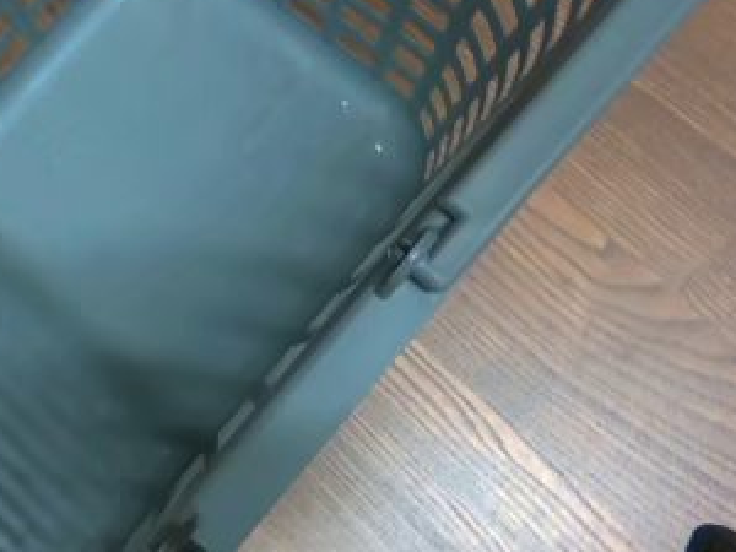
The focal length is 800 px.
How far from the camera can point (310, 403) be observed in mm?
192

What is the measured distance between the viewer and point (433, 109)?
451 mm

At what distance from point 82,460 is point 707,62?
0.445 metres

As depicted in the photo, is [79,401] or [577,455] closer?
[79,401]

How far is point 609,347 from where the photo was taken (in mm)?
486

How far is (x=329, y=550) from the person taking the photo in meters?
0.449

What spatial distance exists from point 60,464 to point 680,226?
38.7 centimetres

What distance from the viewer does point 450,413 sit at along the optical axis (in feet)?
1.542

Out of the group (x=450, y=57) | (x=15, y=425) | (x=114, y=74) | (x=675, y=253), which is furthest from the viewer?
(x=675, y=253)

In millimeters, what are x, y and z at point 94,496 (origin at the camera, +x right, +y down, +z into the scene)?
(-153, 124, 425)

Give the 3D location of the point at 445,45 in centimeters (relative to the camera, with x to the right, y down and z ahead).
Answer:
(3.5, -11.1, 39.5)

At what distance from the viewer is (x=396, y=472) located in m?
0.461

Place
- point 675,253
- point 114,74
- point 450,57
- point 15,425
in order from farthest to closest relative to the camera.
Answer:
1. point 675,253
2. point 114,74
3. point 15,425
4. point 450,57

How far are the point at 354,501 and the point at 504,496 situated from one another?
84 mm

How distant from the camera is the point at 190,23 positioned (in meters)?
0.476

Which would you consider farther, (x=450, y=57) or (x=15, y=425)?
(x=15, y=425)

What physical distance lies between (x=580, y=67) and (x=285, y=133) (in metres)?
0.284

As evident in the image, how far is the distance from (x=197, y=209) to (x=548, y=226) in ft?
0.685

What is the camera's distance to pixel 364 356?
0.643 ft

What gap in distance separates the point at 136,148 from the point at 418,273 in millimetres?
312

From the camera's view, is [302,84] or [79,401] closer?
[79,401]

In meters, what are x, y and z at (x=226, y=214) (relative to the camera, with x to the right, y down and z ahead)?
(-0.084, -0.036, 0.461)

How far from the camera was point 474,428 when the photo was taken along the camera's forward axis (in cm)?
47.0
